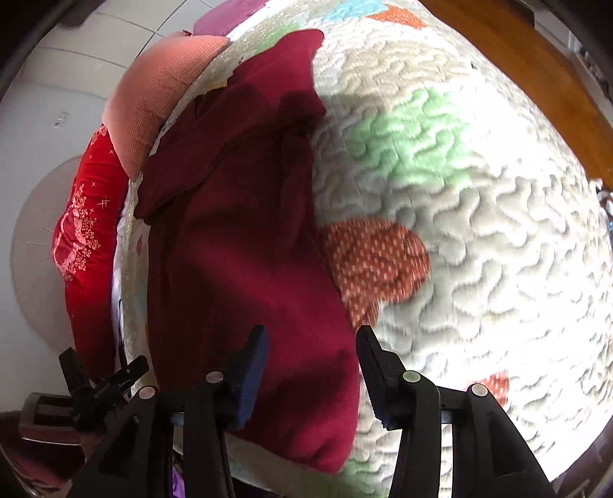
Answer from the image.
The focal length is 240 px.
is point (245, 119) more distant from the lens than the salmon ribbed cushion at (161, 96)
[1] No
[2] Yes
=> 1
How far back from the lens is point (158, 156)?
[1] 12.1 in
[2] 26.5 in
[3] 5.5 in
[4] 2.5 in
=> 1
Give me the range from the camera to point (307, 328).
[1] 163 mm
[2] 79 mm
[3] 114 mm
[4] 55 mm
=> 1
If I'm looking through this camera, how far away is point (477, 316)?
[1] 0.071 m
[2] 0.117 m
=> 2
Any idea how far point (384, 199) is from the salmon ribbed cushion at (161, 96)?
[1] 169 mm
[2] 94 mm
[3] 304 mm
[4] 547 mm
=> 4
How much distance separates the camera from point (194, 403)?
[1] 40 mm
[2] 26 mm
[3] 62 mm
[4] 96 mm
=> 3
